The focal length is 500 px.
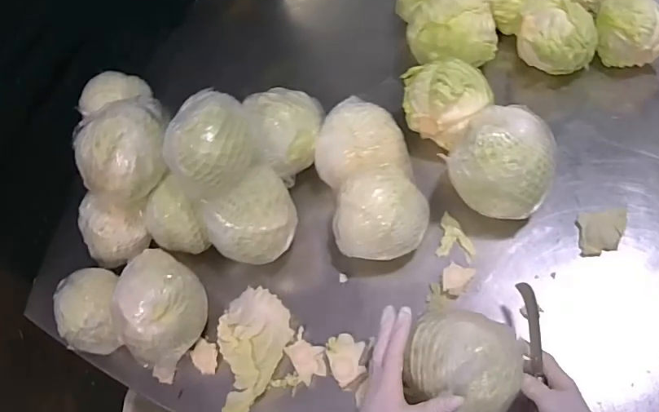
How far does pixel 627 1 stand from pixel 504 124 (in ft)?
1.06

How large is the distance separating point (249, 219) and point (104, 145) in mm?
216

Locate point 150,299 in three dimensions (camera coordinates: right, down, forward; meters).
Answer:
(-0.226, 0.111, 0.584)

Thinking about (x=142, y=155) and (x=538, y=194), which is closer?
(x=538, y=194)

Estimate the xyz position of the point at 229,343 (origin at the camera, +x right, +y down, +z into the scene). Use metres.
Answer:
(-0.139, 0.177, 0.640)

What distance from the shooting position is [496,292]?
0.59 meters

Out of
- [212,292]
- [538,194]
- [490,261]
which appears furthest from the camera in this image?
[212,292]

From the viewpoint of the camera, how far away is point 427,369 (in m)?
0.47

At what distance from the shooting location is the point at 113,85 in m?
0.80

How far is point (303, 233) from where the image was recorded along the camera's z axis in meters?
0.71

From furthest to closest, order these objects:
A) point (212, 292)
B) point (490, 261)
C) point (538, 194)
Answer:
point (212, 292) → point (490, 261) → point (538, 194)

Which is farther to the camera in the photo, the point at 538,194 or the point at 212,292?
the point at 212,292

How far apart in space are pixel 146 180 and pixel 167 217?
57mm

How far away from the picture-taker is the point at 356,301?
25.33 inches

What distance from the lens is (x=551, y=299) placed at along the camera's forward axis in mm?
568

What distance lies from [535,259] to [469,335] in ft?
0.66

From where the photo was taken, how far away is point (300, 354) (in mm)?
620

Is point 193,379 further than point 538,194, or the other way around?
point 193,379

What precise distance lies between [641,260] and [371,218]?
1.171 feet

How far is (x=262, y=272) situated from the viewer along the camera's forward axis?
71.5 cm

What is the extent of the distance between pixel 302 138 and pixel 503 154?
0.27 meters

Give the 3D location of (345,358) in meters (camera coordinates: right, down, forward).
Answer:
(0.014, 0.188, 0.605)

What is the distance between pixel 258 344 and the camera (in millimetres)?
647
